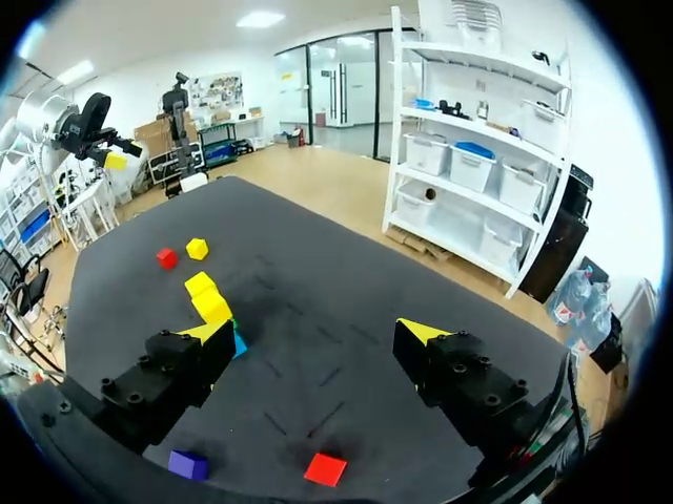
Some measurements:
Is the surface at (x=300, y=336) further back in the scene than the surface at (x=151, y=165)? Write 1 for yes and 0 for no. 0
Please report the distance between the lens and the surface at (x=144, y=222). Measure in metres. 0.530 m
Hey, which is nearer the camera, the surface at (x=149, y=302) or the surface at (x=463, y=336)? the surface at (x=463, y=336)
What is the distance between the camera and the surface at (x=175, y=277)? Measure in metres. 0.355 m
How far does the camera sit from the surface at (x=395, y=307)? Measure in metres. 0.307 m
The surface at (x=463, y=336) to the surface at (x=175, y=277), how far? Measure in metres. 0.441 m
